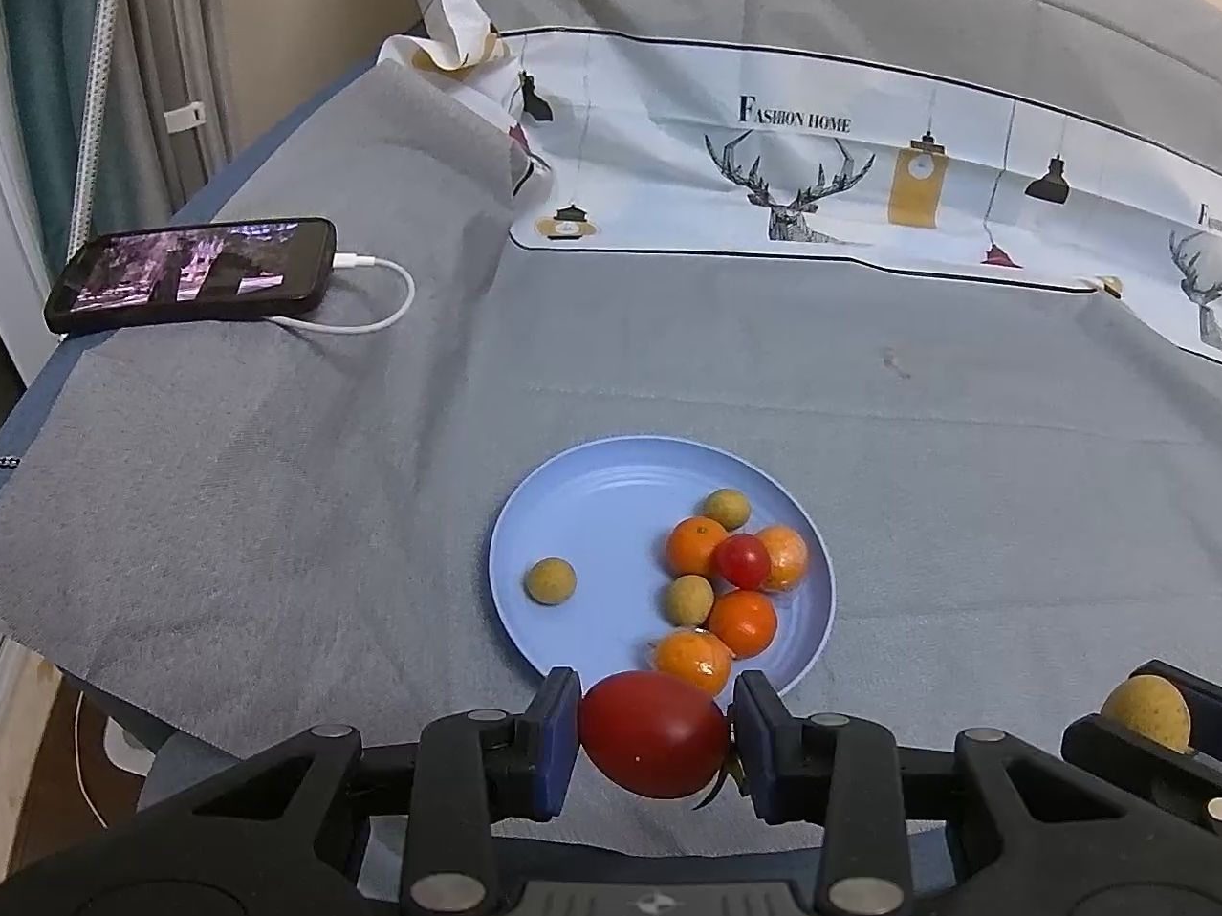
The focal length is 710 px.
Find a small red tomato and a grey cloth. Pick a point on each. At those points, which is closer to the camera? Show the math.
Small red tomato: at (741, 559), depth ~ 38.3 cm
Grey cloth: at (1015, 497), depth ~ 50.5 cm
Depths: 38.3 < 50.5
Answer: small red tomato
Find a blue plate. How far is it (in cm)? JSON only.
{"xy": [585, 497], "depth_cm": 43.8}
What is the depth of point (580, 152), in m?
0.67
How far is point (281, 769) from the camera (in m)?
0.08
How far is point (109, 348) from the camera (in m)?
0.25
